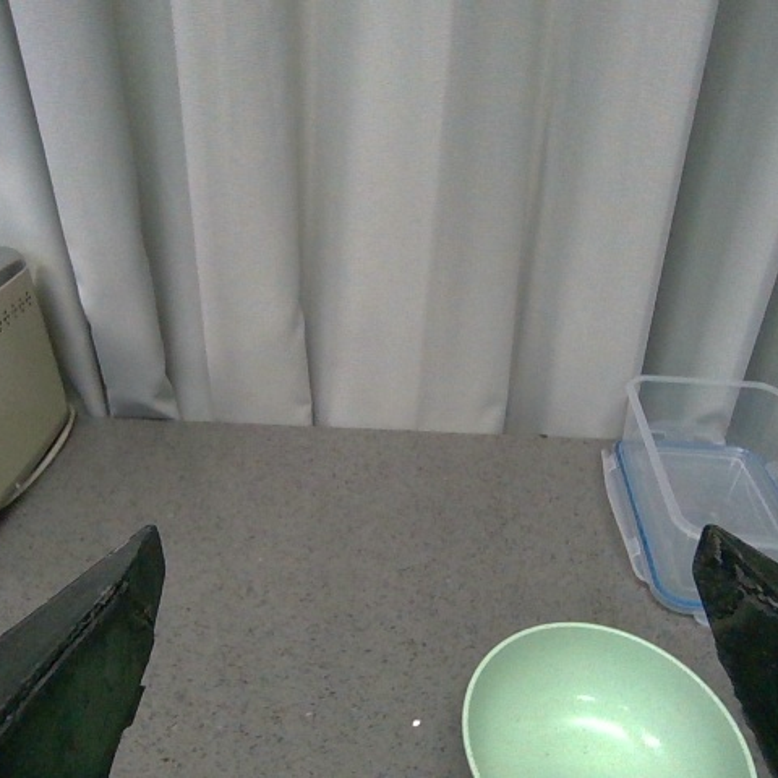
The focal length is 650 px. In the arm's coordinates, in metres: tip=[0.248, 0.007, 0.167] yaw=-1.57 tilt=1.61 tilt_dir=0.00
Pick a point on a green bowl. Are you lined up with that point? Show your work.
Green bowl: pixel (598, 715)
Spot straight below the gripper: below the picture
Gap right in the picture: about 0.119 m
Gap up in the picture: about 0.162 m
Picture right, in the arm's axes = (cos(yaw), sin(yaw)) = (cos(-1.57), sin(-1.57)) = (0.001, -1.000)
Picture up, in the arm's axes = (-sin(yaw), cos(yaw)) = (1.000, 0.001)
Move = gap right * picture right + gap up * picture up = 0.119 * (0.001, -1.000) + 0.162 * (1.000, 0.001) = (0.162, -0.119) m
Goal = tip + move = (0.248, 0.007) + (0.162, -0.119) = (0.410, -0.112) m
Length of the move = sqrt(0.162^2 + (-0.119)^2) = 0.201 m
Lined up (within 0.02 m)? 0.201 >= 0.02, so no
